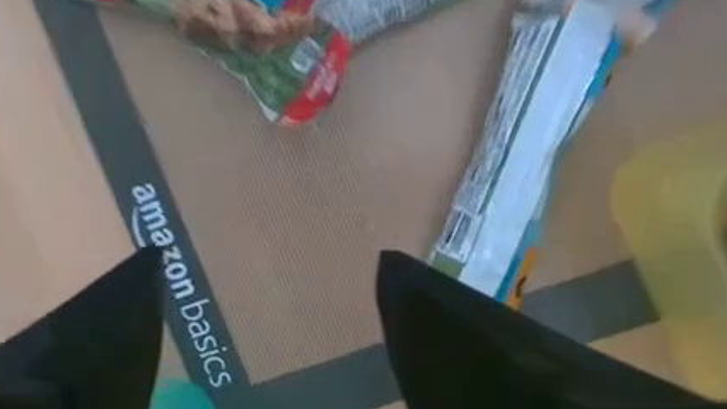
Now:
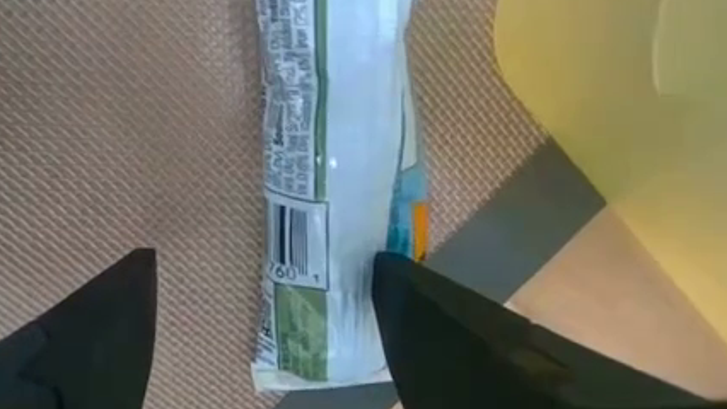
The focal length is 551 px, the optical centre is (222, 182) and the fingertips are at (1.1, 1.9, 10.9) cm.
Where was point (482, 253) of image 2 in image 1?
[566, 308]
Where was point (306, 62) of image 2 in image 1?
[501, 145]
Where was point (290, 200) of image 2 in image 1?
[465, 209]
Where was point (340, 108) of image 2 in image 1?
[508, 174]
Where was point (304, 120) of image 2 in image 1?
[489, 171]
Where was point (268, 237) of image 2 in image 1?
[444, 227]
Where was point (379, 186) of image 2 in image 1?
[516, 222]
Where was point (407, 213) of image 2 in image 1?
[524, 249]
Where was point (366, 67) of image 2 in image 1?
[529, 159]
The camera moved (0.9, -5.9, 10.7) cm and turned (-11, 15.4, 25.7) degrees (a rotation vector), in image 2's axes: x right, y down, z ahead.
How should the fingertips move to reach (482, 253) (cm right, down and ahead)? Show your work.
Same point in image 1: (566, 308)
Lens distortion: small
Without the rotation = (566, 308) rotated by (11, -15.4, -25.7) degrees = (385, 84)
Parallax in y = 84 − 253 = -169 px
Pixels from centre = 84 − 182 = -98 px
Depth = (focal length × move down − pixels from centre × move ahead) ÷ parallax = (551 × (-5.9) − (-98) × 10.7) ÷ (-169) = (-3250.9 − (-1048.6)) ÷ (-169) = -2202.3 ÷ (-169) = 13.0 cm
Right of the camera = (x − centre x) × depth ÷ focal length = (482 − 222) × 13.0 ÷ 551 = 6.1 cm
Down from the camera = (y − centre y) × depth ÷ focal length = (253 − 182) × 13.0 ÷ 551 = 1.7 cm
From the fingertips = (right, down, depth) − fingertips = (6.1, 1.7, 13.0) − (1.1, 1.9, 10.9) = (5.0, -0.2, 2.1) cm
Between the fingers? no
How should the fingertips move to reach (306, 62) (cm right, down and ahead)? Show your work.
Same point in image 1: (501, 145)
Lens distortion: small
Without the rotation = (501, 145) rotated by (11, -15.4, -25.7) degrees = (283, -36)
Parallax in y = -36 − 62 = -98 px
Pixels from centre = -36 − 182 = -218 px
Depth = (focal length × move down − pixels from centre × move ahead) ÷ parallax = (551 × (-5.9) − (-218) × 10.7) ÷ (-98) = (-3250.9 − (-2332.6)) ÷ (-98) = -918.3 ÷ (-98) = 9.4 cm
Right of the camera = (x − centre x) × depth ÷ focal length = (306 − 222) × 9.4 ÷ 551 = 1.4 cm
Down from the camera = (y − centre y) × depth ÷ focal length = (62 − 182) × 9.4 ÷ 551 = -2.0 cm
From the fingertips = (right, down, depth) − fingertips = (1.4, -2.0, 9.4) − (1.1, 1.9, 10.9) = (0.3, -3.9, -1.5) cm
Between the fingers? no
